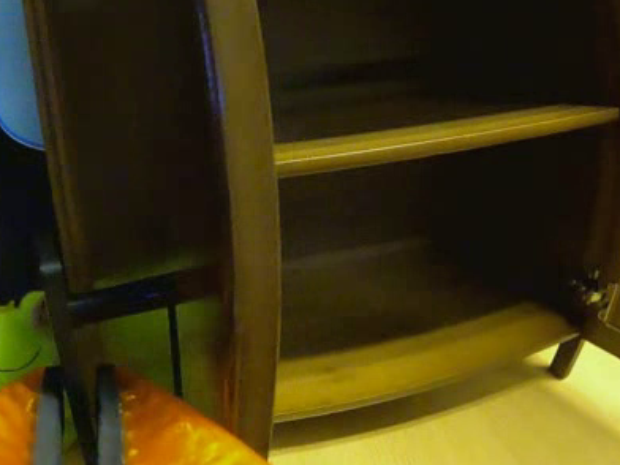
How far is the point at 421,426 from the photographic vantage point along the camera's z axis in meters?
0.59

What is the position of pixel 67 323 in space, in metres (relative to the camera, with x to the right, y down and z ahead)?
(-0.057, 0.028, 0.114)

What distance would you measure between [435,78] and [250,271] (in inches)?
28.89

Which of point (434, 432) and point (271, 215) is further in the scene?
point (434, 432)

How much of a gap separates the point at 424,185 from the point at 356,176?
128 millimetres

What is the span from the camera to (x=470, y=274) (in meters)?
0.76

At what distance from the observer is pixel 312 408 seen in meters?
0.51

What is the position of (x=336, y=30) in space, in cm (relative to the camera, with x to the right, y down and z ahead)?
(5.6, -31.6, 68.4)

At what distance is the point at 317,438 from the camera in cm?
58.7

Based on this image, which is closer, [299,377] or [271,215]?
[271,215]

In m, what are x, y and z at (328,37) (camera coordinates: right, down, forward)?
(0.043, -0.306, 0.684)

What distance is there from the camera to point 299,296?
29.23 inches

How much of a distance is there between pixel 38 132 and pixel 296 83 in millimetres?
404

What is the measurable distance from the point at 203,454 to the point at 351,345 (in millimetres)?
538

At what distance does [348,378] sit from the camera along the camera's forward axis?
1.832ft

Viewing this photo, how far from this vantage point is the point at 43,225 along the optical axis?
0.76 m

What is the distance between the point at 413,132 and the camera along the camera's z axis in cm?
43.1

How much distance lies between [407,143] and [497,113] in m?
0.17

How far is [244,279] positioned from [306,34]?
641 mm

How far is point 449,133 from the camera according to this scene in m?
0.42
